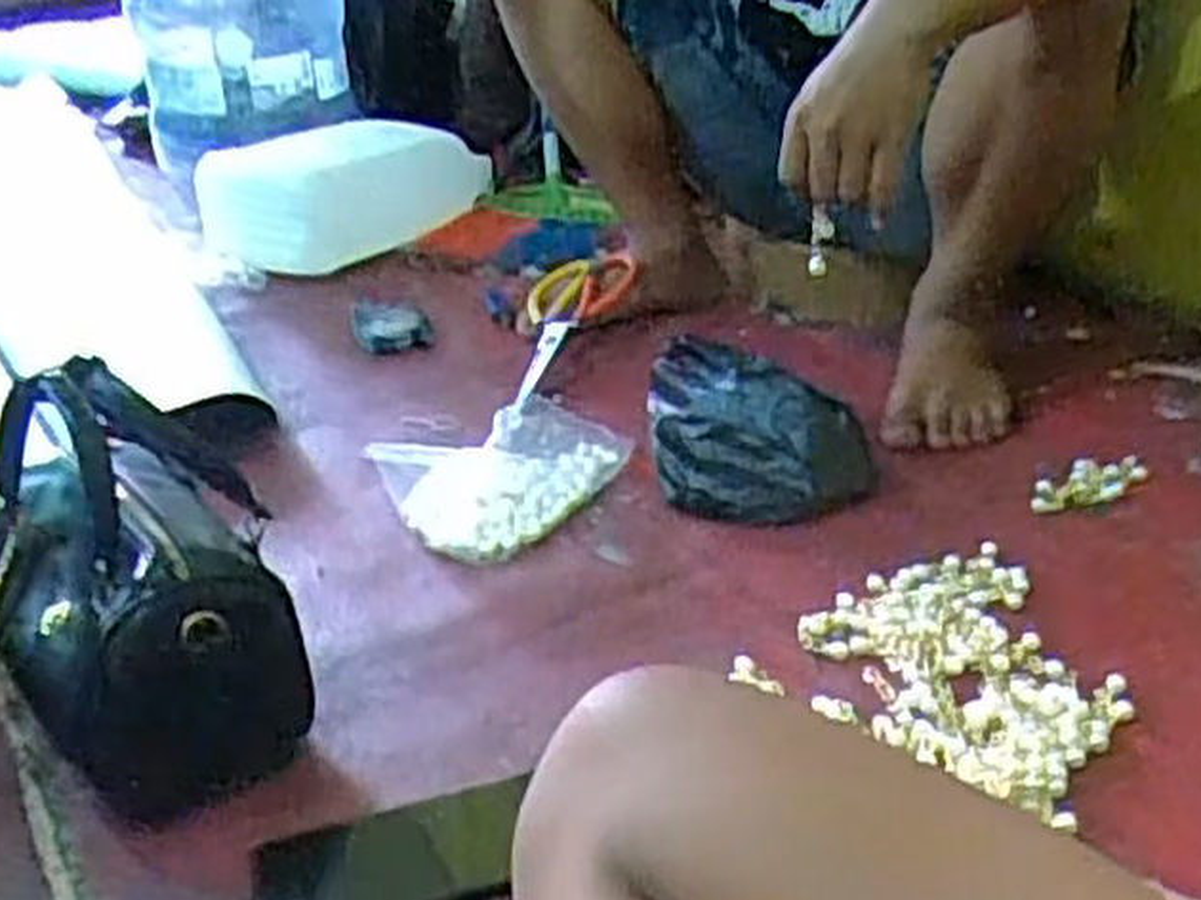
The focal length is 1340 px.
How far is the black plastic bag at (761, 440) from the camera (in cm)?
107.2
